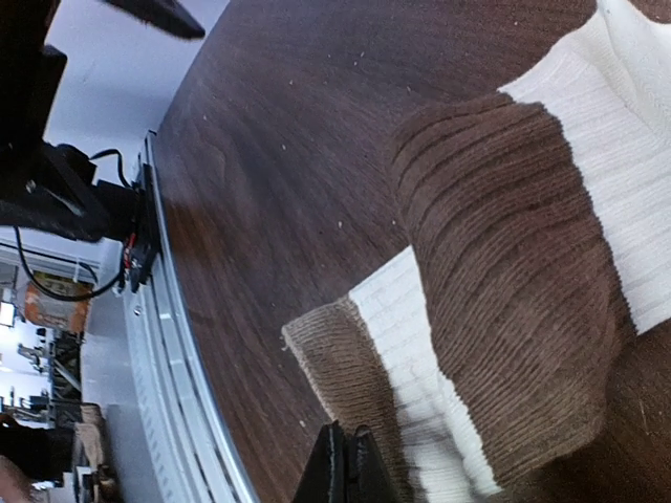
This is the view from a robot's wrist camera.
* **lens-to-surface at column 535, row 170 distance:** 7.1 centimetres
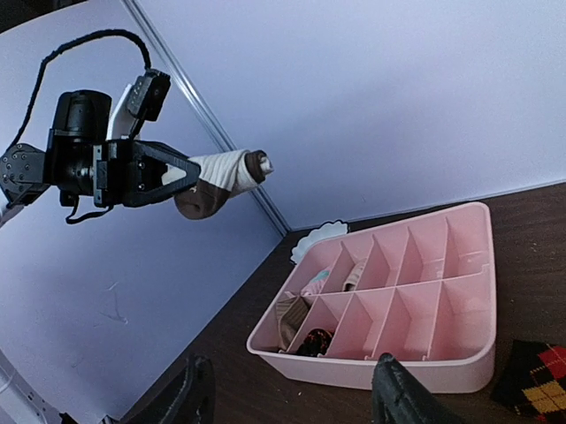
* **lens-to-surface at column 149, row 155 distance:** 26.3 centimetres
